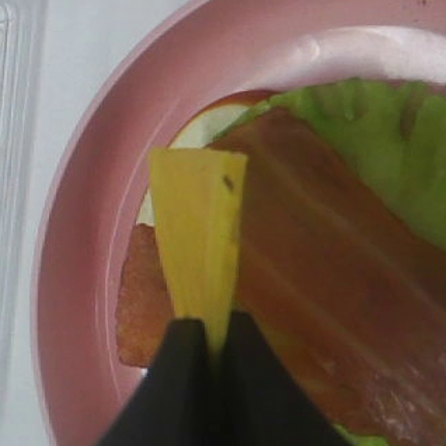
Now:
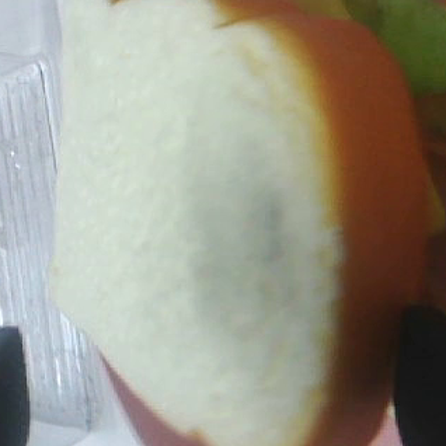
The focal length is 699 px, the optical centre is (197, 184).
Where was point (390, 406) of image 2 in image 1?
on the gripper
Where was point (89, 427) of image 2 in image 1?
out of view
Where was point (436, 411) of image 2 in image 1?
on the gripper
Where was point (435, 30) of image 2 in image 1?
out of view
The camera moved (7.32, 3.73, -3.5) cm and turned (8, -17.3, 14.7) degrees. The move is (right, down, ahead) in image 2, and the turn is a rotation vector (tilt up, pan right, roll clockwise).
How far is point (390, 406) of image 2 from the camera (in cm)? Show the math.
Same point in image 1: it moves with the camera, so can't triangulate
Estimated depth ≈ 12.3 cm
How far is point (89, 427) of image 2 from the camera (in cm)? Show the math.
Same point in image 1: out of view, so can't triangulate
Estimated depth ≈ 31.5 cm
